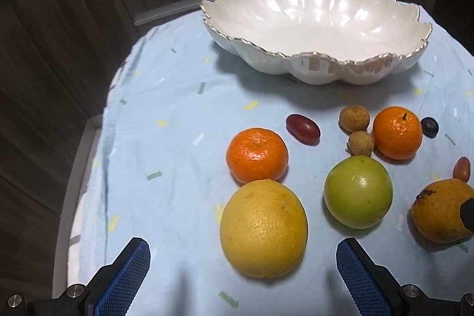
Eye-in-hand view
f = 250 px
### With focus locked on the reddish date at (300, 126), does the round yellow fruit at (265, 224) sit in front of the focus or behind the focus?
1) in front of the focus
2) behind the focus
1

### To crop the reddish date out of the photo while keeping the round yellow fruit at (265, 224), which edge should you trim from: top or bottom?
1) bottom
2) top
2

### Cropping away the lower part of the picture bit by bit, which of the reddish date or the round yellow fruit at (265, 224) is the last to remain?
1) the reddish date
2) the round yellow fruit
1

